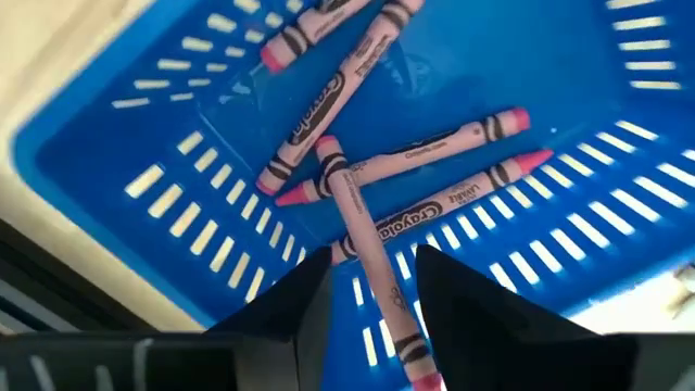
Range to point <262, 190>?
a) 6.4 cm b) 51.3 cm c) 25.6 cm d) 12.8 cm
d
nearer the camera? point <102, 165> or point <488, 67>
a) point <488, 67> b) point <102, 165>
b
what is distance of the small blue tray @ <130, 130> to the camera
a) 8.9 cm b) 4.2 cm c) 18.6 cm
a
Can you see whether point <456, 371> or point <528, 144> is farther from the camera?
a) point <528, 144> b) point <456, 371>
a
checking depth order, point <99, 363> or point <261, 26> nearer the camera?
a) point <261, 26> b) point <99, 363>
b
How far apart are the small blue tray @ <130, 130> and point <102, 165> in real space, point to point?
1.1 cm.
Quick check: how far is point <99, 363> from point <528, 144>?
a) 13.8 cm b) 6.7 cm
a
